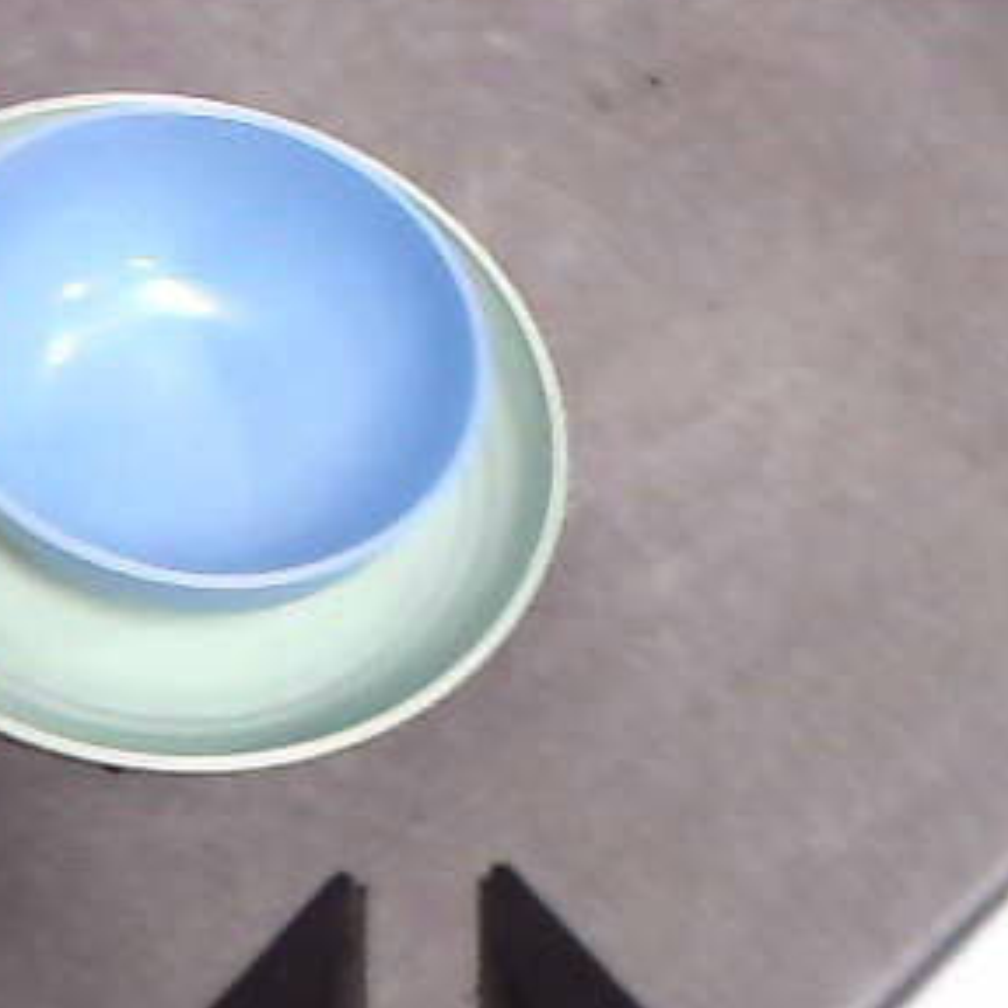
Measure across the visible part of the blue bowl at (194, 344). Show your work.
True size ≈ 13.4 cm
Edge pixels: (2, 152), (388, 538)
Apparent size = √((388 - 2)² + (538 - 152)²) = 546 px
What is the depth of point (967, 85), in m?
0.567
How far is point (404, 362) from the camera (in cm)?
41.7
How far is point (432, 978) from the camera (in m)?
0.371
